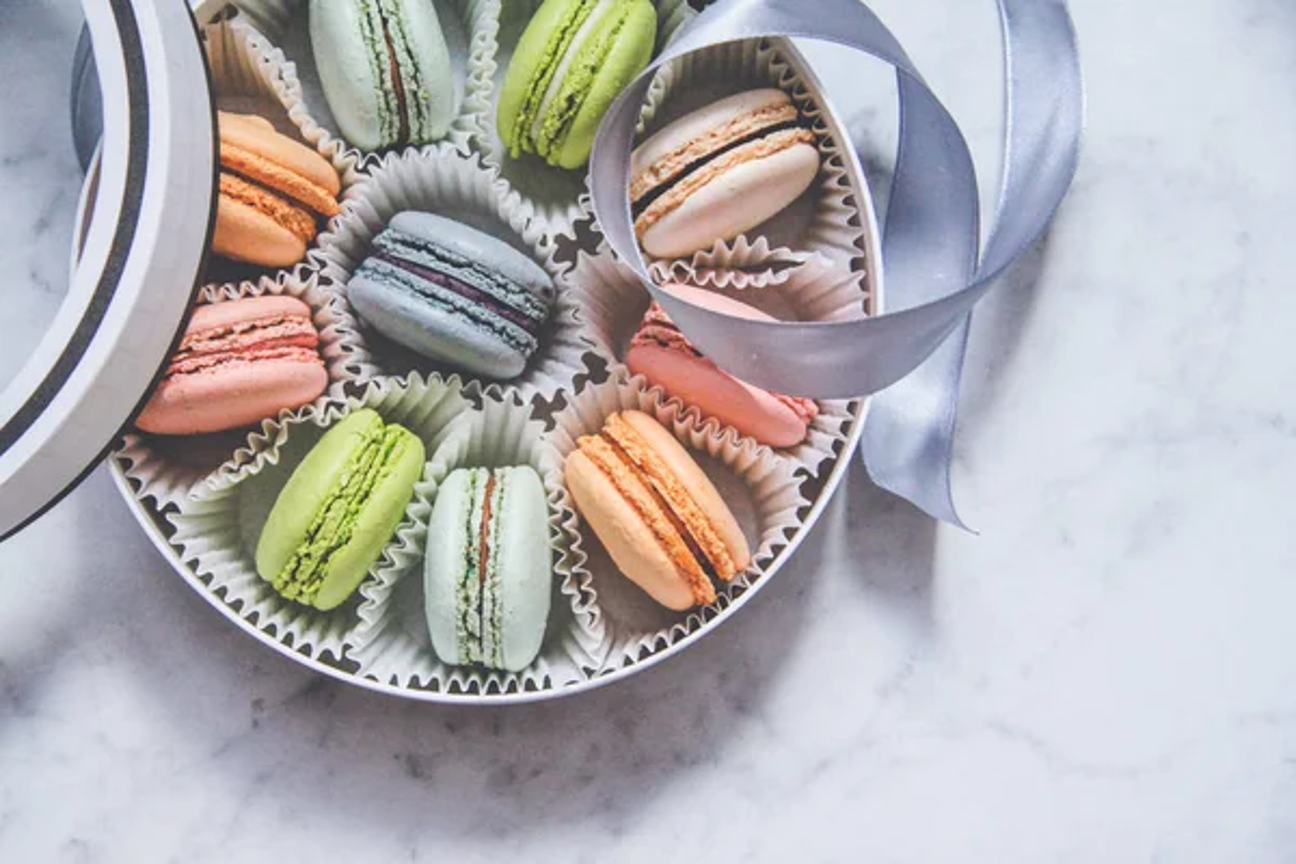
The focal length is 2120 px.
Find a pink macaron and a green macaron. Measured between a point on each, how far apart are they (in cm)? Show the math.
Pink macaron: at (711, 379), depth ~ 47.4 cm
Green macaron: at (340, 510), depth ~ 46.4 cm
Gap across the image ~ 8.7 cm
Depth gap = 47.4 - 46.4 = 1.0 cm
Total distance = sqrt(gap across the image**2 + depth gap**2) = sqrt(8.7**2 + 1.0**2) = 8.8 cm
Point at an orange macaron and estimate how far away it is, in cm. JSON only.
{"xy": [655, 510], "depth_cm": 46.6}
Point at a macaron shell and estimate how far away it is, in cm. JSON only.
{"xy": [523, 567], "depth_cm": 46.3}
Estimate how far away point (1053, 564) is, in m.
0.51
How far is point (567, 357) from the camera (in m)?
0.49
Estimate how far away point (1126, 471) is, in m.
0.52
